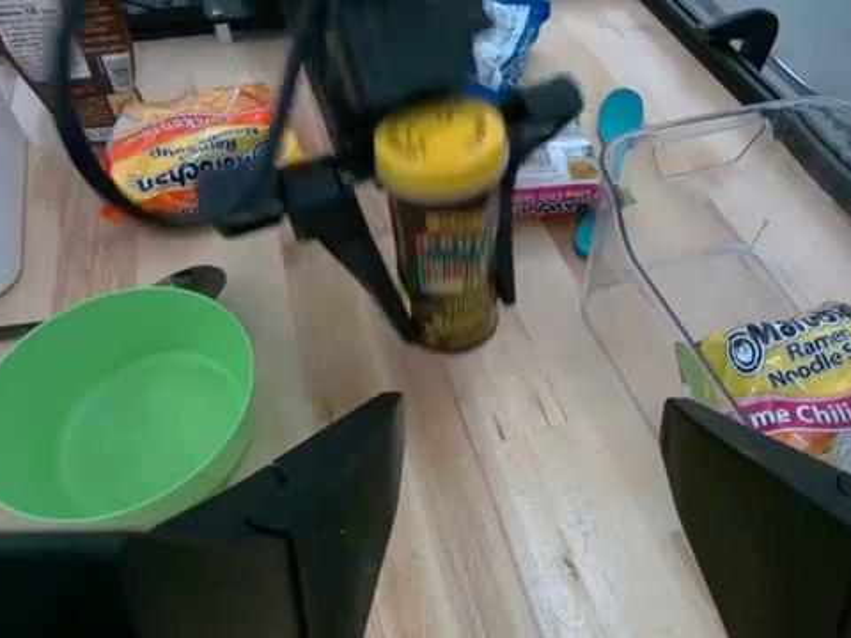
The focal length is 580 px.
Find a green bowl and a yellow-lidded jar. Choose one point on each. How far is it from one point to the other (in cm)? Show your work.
Green bowl: pixel (110, 433), depth ≈ 29.3 cm
Yellow-lidded jar: pixel (440, 140), depth ≈ 20.4 cm
Offset in the image plane ≈ 21.3 cm
Depth offset = 29.3 - 20.4 = 8.9 cm
Total distance = sqrt(offset in the image plane^2 + depth offset^2) = sqrt(21.3^2 + 8.9^2) = 23.1 cm
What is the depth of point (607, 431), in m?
0.31
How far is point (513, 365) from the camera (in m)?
0.34
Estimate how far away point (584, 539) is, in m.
0.28
